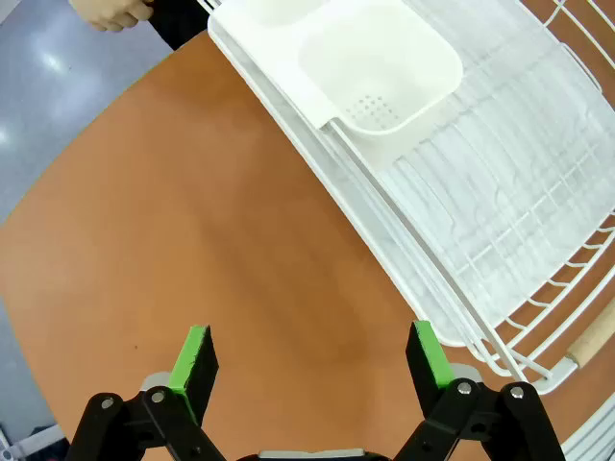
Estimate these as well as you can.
- How far is the spot at pixel <389, 416> from where the picture was taken?
- 27.0 cm
- Which of the spot at pixel <329, 152> and the spot at pixel <515, 401> is at the greater distance from the camera?
- the spot at pixel <329, 152>
- Looking at this photo, what's the depth of the spot at pixel <268, 295>?
- 29.6 cm
- Give me the range from the camera to the spot at pixel <481, 105>.
- 28.5 cm
